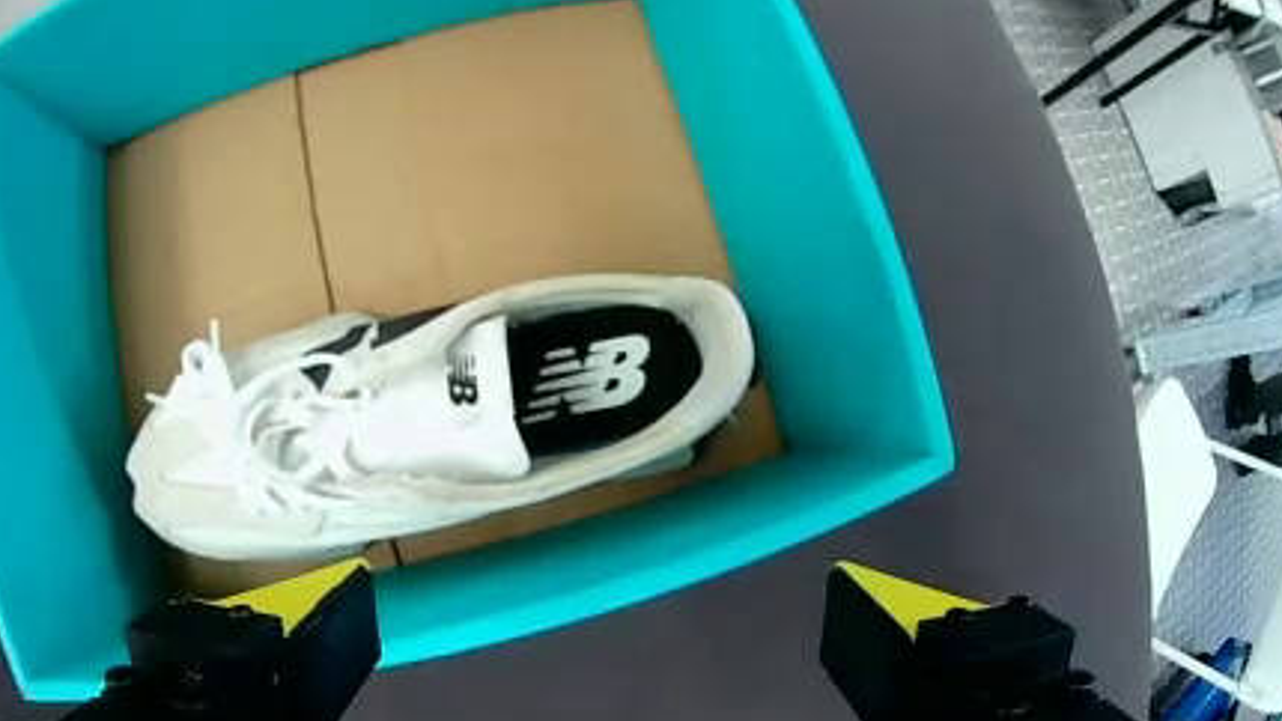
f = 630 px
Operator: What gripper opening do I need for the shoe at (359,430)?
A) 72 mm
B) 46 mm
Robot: A
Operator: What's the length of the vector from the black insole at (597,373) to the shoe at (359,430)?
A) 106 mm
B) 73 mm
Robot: A
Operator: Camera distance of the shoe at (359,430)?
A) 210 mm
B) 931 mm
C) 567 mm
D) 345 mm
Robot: A
